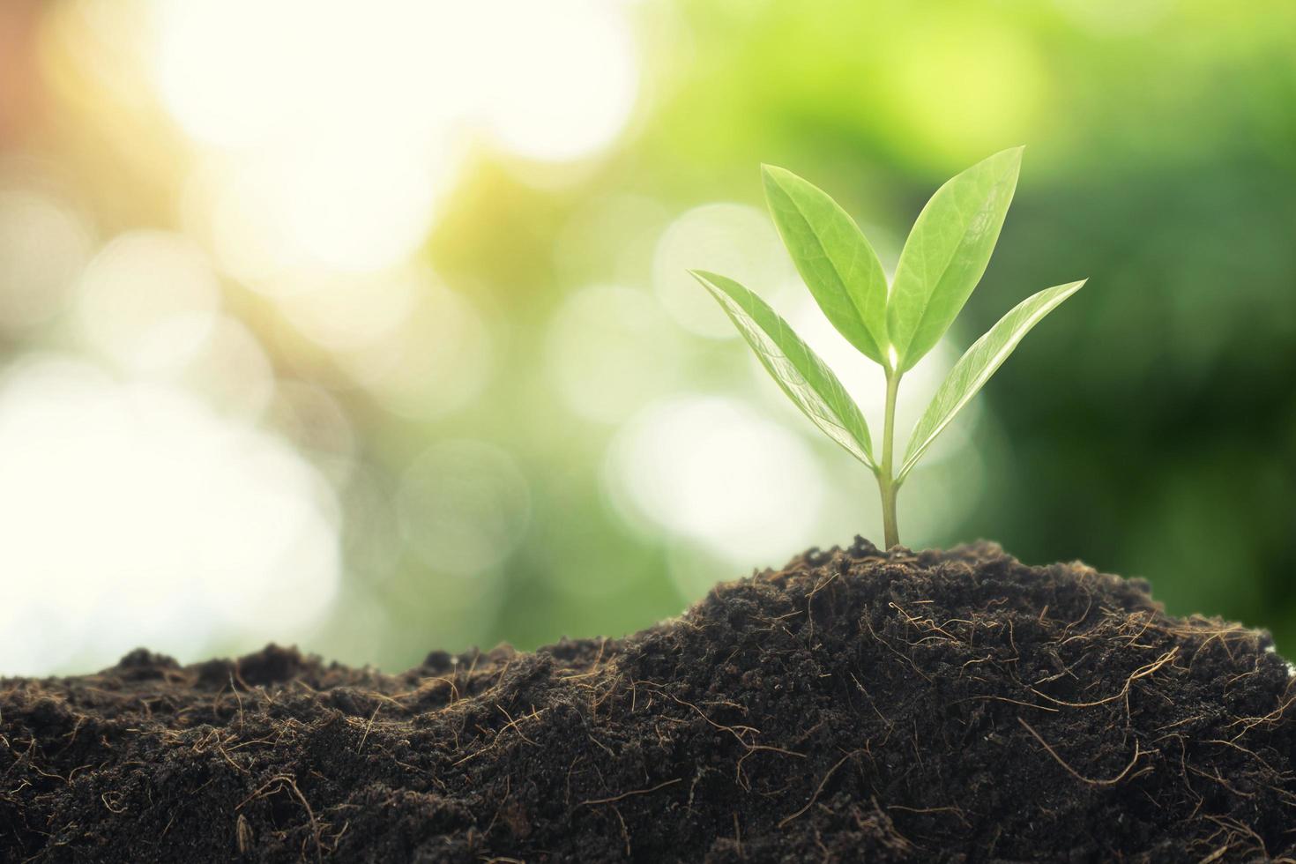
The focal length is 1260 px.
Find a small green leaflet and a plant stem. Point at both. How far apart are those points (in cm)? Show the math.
Small green leaflet: at (949, 254), depth ≈ 31.4 cm
Plant stem: at (887, 464), depth ≈ 31.8 cm
Offset in the image plane ≈ 5.4 cm
Depth offset = 31.8 − 31.4 = 0.4 cm
Straight-line distance = √(offset in the image plane² + depth offset²) = √(5.4² + 0.4²) = 5.4 cm
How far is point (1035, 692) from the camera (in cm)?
27.8
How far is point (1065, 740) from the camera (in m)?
0.270
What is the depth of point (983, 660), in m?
0.280
